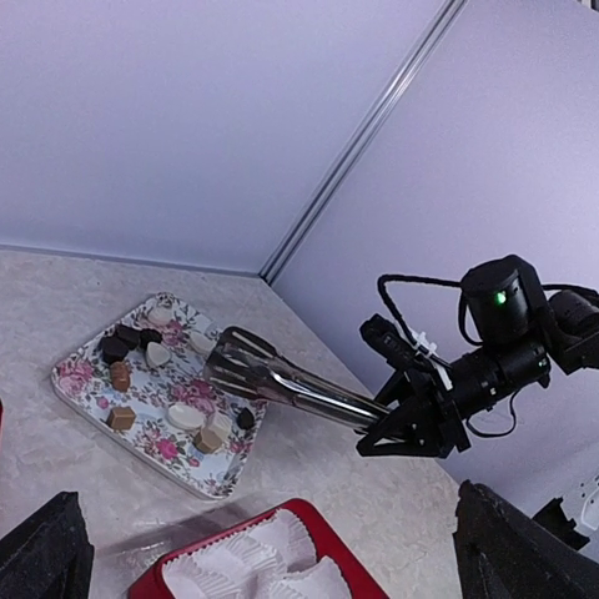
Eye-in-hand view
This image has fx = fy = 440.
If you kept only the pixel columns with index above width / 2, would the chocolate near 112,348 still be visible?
no
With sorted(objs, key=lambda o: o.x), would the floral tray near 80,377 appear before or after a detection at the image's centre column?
before
